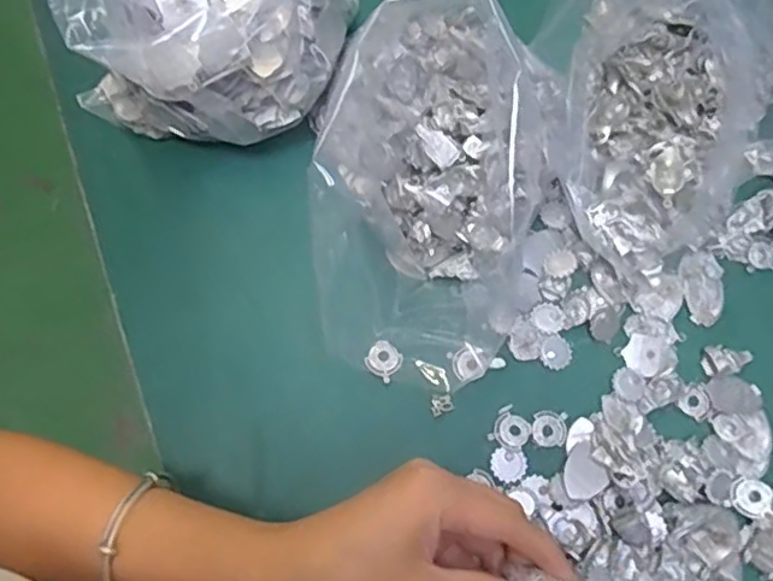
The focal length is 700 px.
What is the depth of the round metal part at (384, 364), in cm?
42.8
